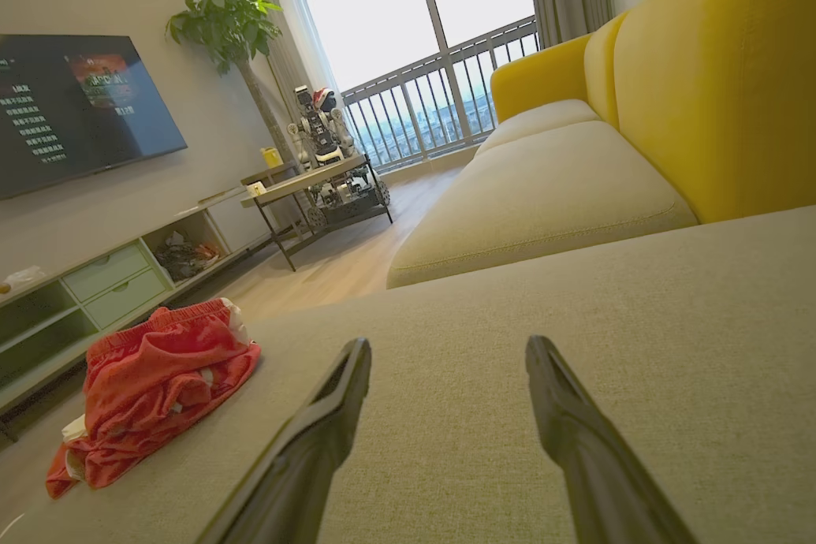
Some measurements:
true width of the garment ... 12 cm
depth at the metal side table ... 211 cm
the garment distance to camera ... 37 cm
